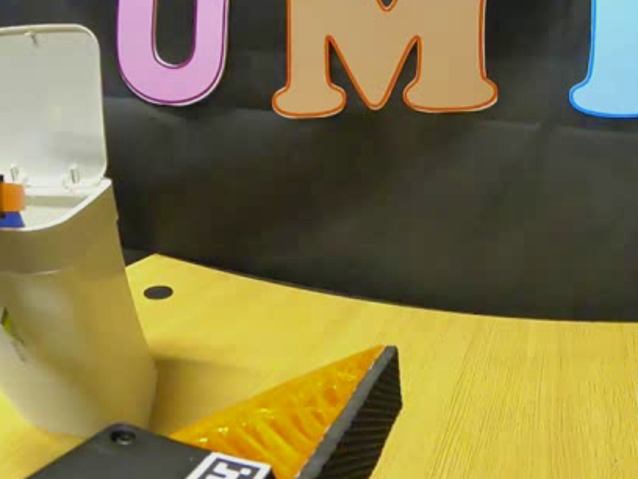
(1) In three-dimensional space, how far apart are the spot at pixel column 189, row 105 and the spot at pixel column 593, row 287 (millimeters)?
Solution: approx. 798mm
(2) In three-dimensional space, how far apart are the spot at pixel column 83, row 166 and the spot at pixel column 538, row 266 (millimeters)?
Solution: approx. 719mm
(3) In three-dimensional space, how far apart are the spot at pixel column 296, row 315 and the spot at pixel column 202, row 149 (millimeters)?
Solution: approx. 363mm
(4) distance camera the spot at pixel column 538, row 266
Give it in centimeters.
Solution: approx. 81.2cm
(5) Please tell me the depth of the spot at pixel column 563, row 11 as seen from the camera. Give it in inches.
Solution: approx. 24.9in
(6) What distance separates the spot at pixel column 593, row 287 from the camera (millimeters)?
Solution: approx. 793mm
